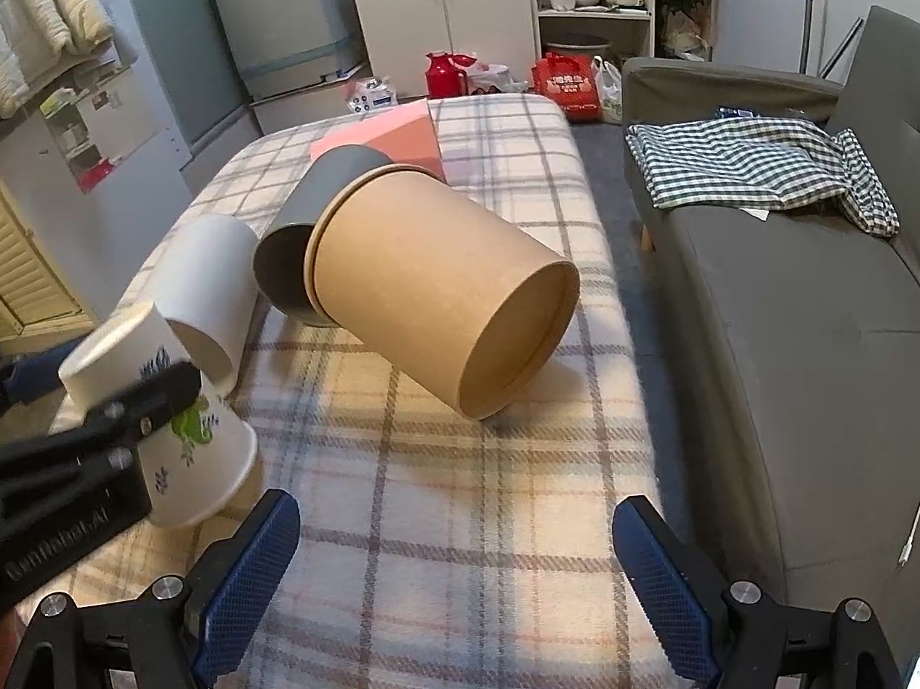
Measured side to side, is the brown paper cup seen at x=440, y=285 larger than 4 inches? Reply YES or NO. NO.
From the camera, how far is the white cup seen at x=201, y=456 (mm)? About 159 millimetres.
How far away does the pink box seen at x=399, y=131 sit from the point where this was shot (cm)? About 28.5 centimetres.
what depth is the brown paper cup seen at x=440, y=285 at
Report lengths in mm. About 150 millimetres.
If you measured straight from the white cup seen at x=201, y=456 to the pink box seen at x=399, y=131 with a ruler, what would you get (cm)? About 25.1 centimetres.
